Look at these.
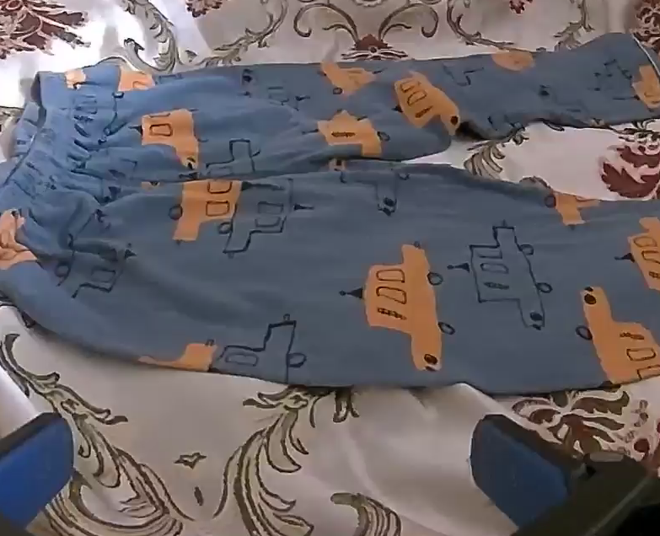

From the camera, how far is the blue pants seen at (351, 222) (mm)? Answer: about 383 millimeters
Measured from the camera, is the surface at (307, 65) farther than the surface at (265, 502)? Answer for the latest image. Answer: yes
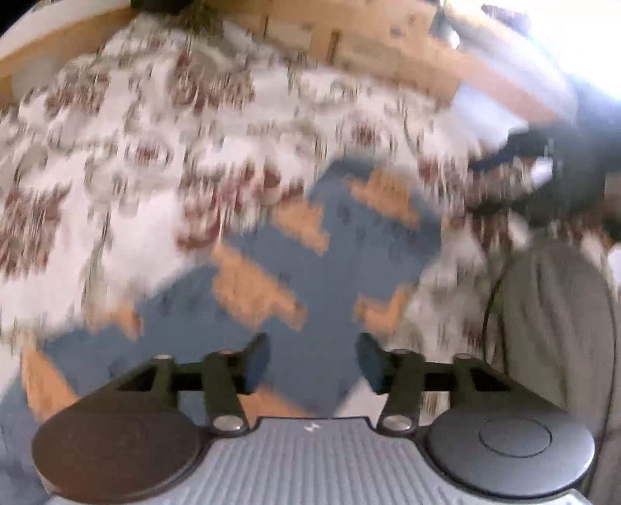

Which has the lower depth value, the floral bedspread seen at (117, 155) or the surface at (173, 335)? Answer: the surface at (173, 335)
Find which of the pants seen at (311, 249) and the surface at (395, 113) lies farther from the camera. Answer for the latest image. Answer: the surface at (395, 113)
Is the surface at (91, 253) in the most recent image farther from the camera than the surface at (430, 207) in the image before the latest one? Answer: no
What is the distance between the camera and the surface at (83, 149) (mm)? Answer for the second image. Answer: about 305 millimeters
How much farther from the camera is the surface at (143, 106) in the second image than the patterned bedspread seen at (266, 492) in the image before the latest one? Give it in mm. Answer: 125 millimeters
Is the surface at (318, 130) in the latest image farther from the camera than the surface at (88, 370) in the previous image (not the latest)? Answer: yes
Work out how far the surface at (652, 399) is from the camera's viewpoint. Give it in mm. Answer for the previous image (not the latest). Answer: about 281 millimeters
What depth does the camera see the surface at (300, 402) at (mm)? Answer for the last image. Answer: about 197 millimeters
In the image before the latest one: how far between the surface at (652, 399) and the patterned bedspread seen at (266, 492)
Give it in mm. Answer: about 194 millimeters
